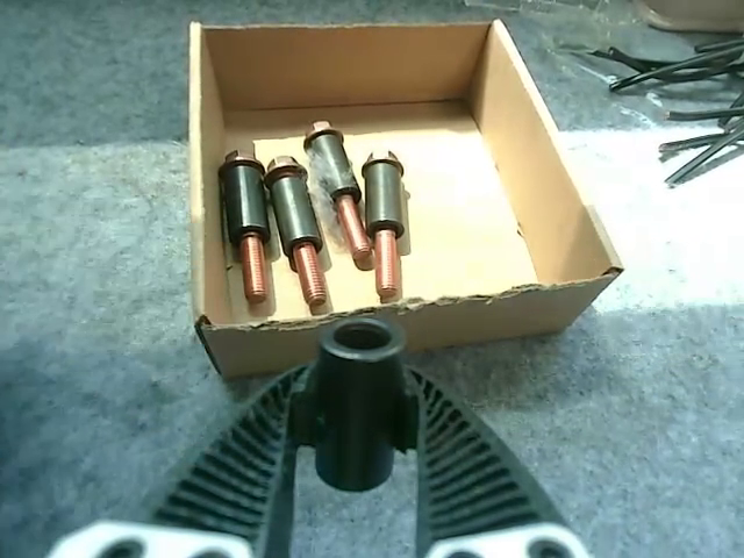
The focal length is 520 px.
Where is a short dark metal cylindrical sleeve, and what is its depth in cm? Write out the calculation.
Position in the image: (241, 177)
Edge pixels: (224, 205), (264, 199)
Apparent span = √((264 − 224)² + (205 − 199)²) = 40 px
True span ≈ 1.8 cm
Distance from the camera = focal length × true span ÷ apparent span = 520 × 1.8 ÷ 40 = 23.4 cm
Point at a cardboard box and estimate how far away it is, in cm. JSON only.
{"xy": [507, 252], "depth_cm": 25.5}
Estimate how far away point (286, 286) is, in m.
0.230
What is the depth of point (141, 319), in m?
0.216
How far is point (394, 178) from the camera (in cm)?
24.9
